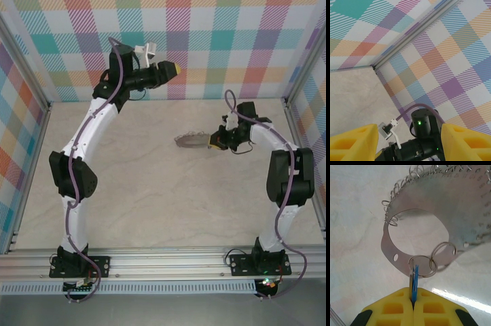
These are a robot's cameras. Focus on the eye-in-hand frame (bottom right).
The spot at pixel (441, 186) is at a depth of 16.3 centimeters.
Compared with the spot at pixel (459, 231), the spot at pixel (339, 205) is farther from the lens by 22.8 centimeters.
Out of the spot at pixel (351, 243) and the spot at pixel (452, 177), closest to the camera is the spot at pixel (452, 177).
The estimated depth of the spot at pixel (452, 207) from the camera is 15.9 centimeters.
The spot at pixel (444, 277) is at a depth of 18.4 centimeters.
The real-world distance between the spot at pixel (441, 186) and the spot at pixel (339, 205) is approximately 33.7 centimeters.
